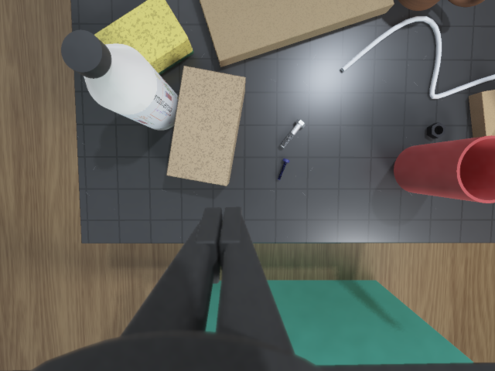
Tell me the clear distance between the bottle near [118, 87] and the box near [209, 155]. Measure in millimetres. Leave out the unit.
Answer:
8
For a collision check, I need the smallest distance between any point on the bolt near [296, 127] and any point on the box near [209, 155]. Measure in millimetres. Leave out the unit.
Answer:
62
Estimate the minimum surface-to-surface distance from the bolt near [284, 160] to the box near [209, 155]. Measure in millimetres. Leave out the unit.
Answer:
68
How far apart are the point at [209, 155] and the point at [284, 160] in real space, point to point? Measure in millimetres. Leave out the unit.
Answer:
109
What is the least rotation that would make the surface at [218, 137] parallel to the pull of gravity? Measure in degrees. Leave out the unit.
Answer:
90
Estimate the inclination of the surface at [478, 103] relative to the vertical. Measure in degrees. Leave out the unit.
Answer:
0
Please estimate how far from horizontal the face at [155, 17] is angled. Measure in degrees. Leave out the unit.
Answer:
0
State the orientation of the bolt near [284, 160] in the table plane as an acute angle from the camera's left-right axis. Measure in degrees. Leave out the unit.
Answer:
69
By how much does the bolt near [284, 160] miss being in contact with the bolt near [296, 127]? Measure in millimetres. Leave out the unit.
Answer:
14
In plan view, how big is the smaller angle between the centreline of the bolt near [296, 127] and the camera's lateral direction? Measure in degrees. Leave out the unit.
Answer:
52
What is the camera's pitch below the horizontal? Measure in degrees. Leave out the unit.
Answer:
86
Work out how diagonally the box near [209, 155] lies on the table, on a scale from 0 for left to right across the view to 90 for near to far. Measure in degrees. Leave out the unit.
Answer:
80
